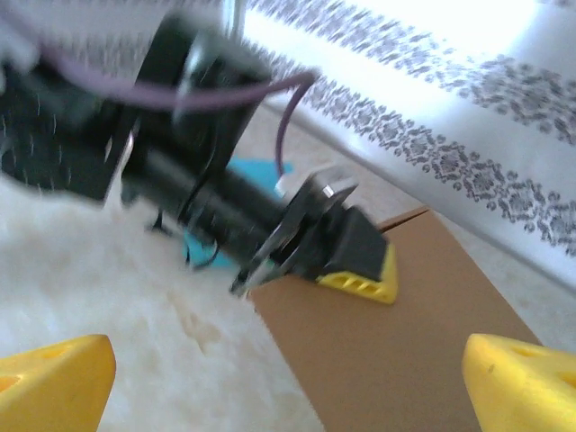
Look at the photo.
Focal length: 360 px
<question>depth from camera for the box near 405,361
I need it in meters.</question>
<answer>It's 0.223 meters away.</answer>
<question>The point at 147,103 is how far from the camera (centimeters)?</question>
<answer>Maybe 19.8 centimeters.</answer>
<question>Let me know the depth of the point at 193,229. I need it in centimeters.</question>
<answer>Looks like 23.8 centimeters.</answer>
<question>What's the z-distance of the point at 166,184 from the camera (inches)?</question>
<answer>About 9.0 inches.</answer>
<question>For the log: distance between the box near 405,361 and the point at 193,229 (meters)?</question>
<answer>About 0.161 meters apart.</answer>
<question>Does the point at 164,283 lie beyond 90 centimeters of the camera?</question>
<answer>no</answer>
